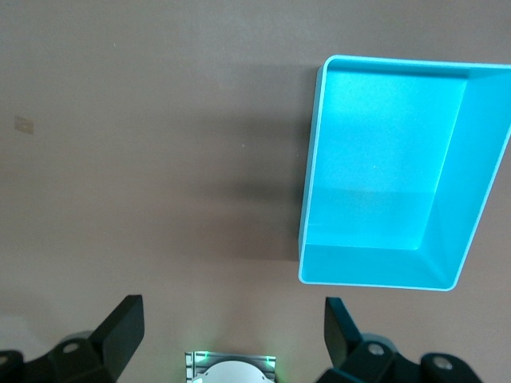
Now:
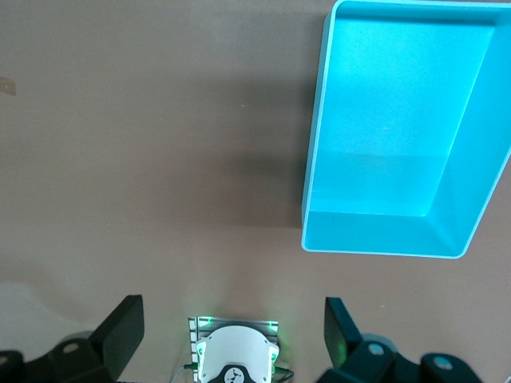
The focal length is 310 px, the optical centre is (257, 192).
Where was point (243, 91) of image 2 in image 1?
[244, 132]
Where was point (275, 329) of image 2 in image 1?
[273, 364]
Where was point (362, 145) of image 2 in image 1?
[354, 182]
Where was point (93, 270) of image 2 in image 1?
[92, 302]
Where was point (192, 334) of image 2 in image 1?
[188, 370]
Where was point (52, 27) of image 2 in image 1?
[73, 75]
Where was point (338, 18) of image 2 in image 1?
[329, 70]
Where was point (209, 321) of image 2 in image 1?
[206, 356]
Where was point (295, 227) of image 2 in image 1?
[292, 261]
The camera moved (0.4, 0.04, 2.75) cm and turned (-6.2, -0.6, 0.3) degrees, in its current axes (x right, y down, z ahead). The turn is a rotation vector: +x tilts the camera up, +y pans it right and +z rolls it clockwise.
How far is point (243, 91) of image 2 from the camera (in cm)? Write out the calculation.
In image 1: (244, 132)
Lens distortion: small
Without the rotation = (244, 132) rotated by (6.2, 0.6, -0.3) degrees = (247, 96)
Parallax in y = 96 - 91 = 5 px, too small to triangulate
Depth ≈ 44.4 cm
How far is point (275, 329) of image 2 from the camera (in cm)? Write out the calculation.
In image 1: (273, 364)
Lens distortion: small
Without the rotation = (273, 364) rotated by (6.2, 0.6, -0.3) degrees = (276, 322)
Parallax in y = 322 - 329 = -7 px, too small to triangulate
Depth ≈ 67.3 cm
